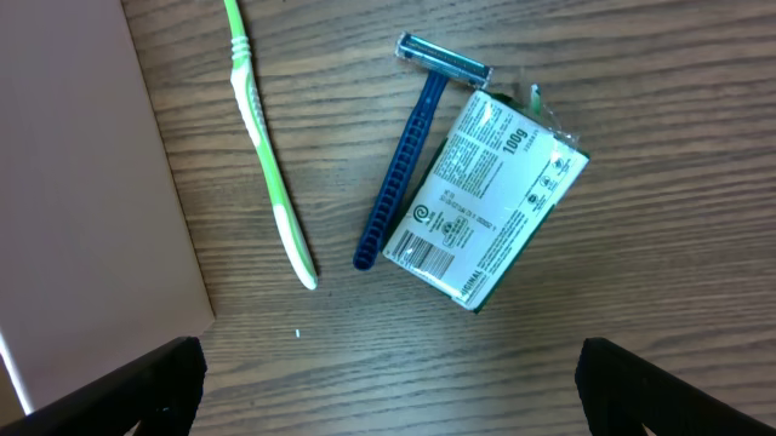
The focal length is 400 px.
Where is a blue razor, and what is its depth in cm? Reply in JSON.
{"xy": [449, 66], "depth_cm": 17.2}
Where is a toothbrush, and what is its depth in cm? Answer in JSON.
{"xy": [244, 82], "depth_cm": 18.9}
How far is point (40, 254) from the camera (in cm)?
13.0
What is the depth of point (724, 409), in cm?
6.0
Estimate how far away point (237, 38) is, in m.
0.186
